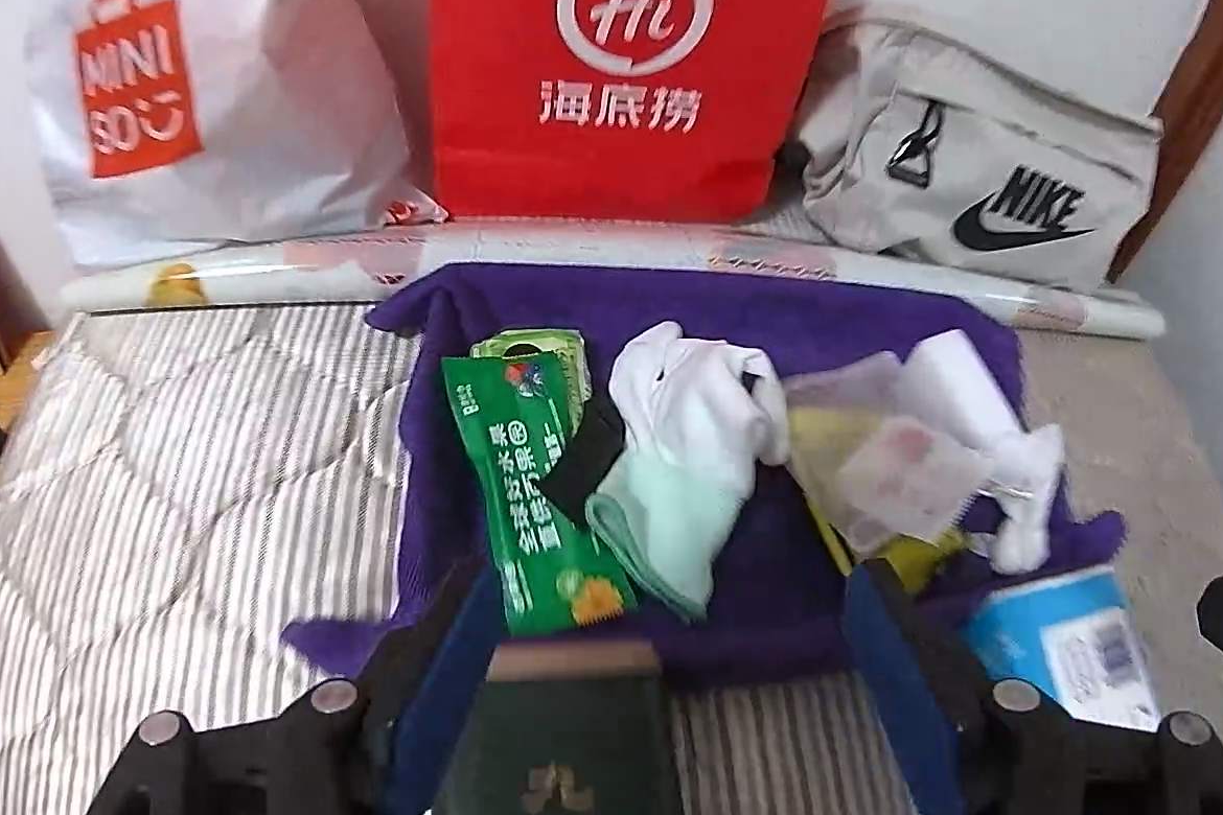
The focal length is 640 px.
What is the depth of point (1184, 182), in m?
0.528
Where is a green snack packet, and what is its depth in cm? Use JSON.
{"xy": [533, 504], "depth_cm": 25.7}
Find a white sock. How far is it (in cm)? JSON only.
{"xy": [1024, 484], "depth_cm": 28.5}
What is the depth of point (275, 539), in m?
0.248
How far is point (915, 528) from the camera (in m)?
0.267
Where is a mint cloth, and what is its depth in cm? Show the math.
Location: (672, 513)
Edge pixels: (645, 590), (721, 340)
Apparent size = √((721 - 645)² + (590 - 340)²) = 261 px
Physical size ≈ 11.2 cm
Distance = focal length · physical size / apparent size = 640 · 11.2 / 261 = 27.5 cm
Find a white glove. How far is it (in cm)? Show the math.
Location: (696, 410)
Edge pixels: (645, 589), (722, 341)
Apparent size = √((722 - 645)² + (589 - 341)²) = 260 px
Physical size ≈ 11.1 cm
Distance = focal length · physical size / apparent size = 640 · 11.1 / 260 = 27.3 cm
